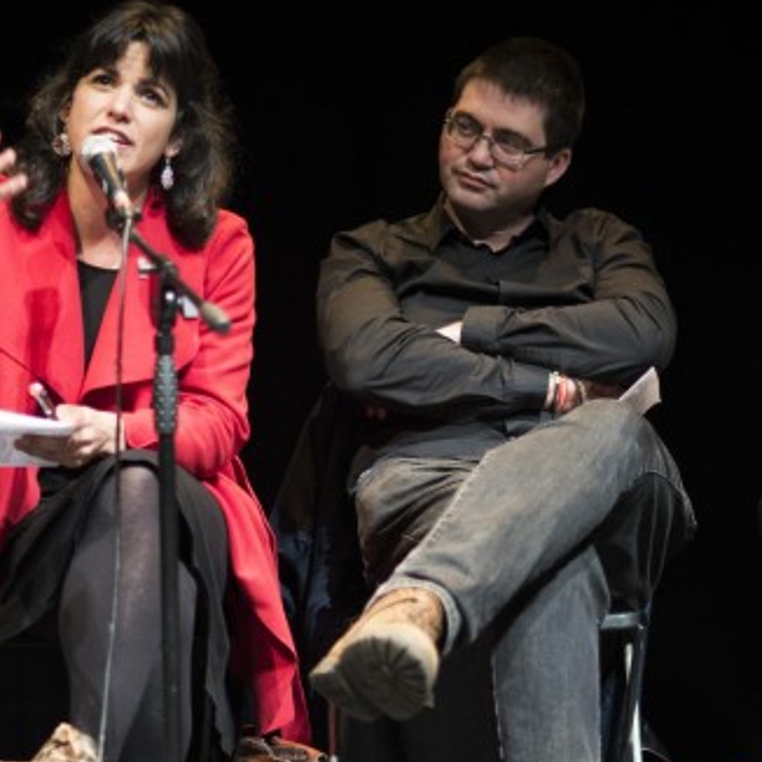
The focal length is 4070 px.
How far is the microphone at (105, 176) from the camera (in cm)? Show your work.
Opposite edges: (93, 134), (122, 227)
Actual size across the view ≈ 13.6 cm
Size in the image = √((122 - 93)² + (227 - 134)²) = 97 px
Distance = focal length × actual size / size in the image = 4070 × 13.6 / 97 = 570.6 cm
